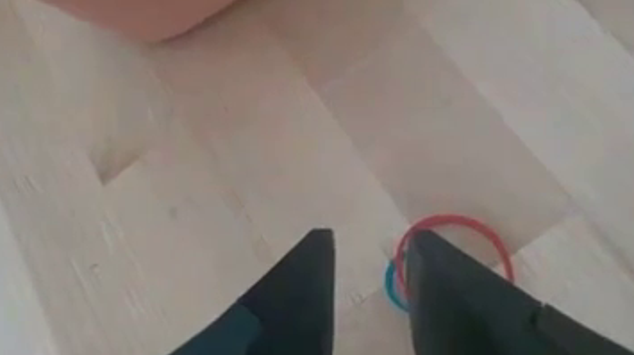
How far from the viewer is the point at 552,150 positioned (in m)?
0.19

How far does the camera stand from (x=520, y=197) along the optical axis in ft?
0.63

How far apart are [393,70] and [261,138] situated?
0.06 m

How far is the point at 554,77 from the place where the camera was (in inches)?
7.79

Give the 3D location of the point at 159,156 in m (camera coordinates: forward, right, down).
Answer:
(0.236, -0.064, -0.009)

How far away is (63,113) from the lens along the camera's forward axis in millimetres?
256

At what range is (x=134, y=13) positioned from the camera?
215mm

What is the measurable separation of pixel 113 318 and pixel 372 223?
0.349ft

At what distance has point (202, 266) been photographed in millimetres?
217

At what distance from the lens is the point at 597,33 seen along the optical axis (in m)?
0.20

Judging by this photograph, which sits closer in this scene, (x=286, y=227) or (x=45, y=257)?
(x=286, y=227)

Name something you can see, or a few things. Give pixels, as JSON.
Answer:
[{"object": "round red band", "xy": [452, 247]}]

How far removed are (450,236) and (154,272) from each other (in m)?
0.11

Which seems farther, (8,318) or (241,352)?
(8,318)

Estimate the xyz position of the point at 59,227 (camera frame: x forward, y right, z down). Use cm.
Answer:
(24.1, -10.7, 2.1)

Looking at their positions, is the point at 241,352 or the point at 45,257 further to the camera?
the point at 45,257

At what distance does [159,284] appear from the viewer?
0.723ft

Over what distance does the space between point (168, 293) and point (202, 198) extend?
0.04m
